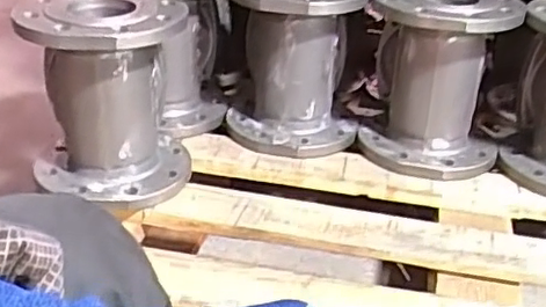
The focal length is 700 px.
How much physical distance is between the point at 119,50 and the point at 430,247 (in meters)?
0.403

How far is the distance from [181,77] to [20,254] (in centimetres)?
79.1

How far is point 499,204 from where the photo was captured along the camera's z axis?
2.872 feet

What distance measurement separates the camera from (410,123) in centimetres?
95.7

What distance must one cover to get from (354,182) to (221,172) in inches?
6.95

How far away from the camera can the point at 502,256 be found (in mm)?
774

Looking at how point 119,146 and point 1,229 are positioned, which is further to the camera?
point 119,146

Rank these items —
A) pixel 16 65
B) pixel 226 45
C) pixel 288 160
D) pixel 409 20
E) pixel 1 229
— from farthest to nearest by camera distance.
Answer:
pixel 16 65 → pixel 226 45 → pixel 288 160 → pixel 409 20 → pixel 1 229

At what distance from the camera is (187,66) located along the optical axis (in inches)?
38.88

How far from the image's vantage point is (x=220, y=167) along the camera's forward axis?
94.1cm

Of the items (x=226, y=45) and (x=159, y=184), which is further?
(x=226, y=45)

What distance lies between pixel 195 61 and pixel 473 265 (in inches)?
18.85

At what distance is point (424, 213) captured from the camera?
870mm

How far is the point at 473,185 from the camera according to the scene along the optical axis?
900mm

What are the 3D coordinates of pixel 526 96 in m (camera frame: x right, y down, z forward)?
(0.345, -0.077, 0.952)

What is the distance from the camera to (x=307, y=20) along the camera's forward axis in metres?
0.885

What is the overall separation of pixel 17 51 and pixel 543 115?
117.7 cm

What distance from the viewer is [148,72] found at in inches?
31.14

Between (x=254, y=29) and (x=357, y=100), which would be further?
(x=357, y=100)

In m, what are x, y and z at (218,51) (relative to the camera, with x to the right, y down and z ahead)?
(-0.086, -0.161, 1.107)

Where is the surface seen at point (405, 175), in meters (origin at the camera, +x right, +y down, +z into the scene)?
(0.173, 0.029, 0.916)

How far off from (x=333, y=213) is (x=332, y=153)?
142mm

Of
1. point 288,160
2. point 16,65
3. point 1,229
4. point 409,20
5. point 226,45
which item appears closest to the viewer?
point 1,229
